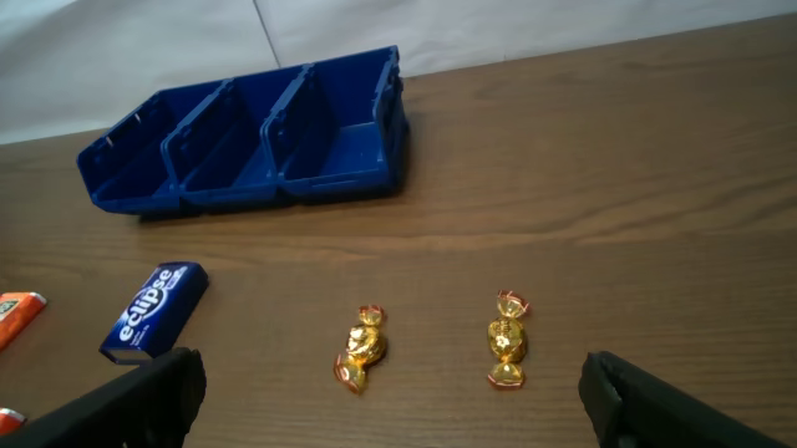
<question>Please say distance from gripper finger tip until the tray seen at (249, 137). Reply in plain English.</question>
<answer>Estimated at 17.2in.</answer>
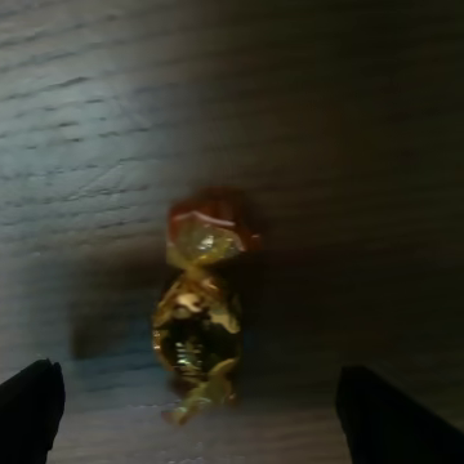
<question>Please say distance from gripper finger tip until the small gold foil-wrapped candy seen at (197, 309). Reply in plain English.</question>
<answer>Estimated at 0.6in.</answer>
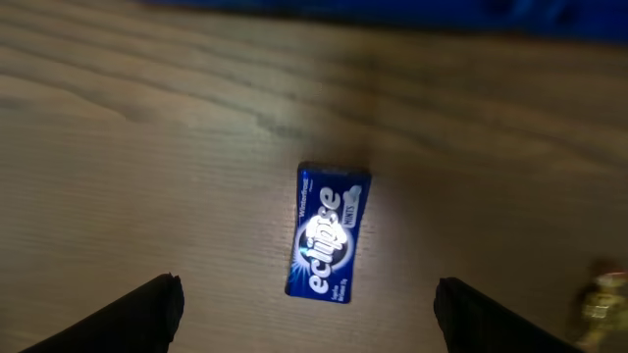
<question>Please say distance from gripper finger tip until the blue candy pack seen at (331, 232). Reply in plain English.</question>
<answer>Estimated at 2.8in.</answer>
